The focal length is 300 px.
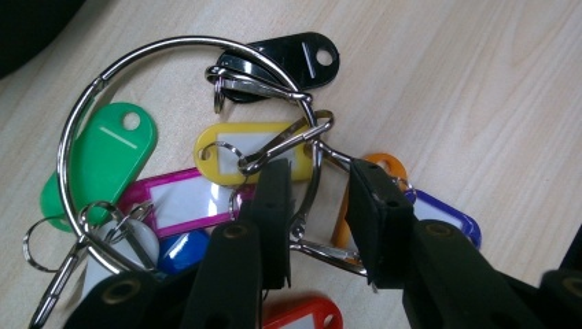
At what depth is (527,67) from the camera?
132mm

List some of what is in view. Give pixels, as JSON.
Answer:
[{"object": "big steel key ring", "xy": [185, 145]}]

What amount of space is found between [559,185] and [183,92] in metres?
0.168

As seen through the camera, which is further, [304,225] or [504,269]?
[504,269]

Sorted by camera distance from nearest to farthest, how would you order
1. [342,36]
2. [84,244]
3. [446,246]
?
[446,246]
[84,244]
[342,36]

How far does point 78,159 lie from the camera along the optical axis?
0.099m

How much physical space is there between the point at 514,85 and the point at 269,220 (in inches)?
5.10

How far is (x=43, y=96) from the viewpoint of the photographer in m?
0.099

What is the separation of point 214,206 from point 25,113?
0.229 ft

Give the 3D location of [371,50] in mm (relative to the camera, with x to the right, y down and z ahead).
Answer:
(33, -46, 119)

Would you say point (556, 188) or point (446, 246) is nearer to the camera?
point (446, 246)

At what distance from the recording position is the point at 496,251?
0.427ft

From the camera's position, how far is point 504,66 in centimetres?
12.9

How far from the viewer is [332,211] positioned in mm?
117

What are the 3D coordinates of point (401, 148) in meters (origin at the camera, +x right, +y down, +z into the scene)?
(0.046, -0.006, 0.122)

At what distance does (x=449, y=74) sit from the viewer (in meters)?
0.125

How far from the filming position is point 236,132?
106mm
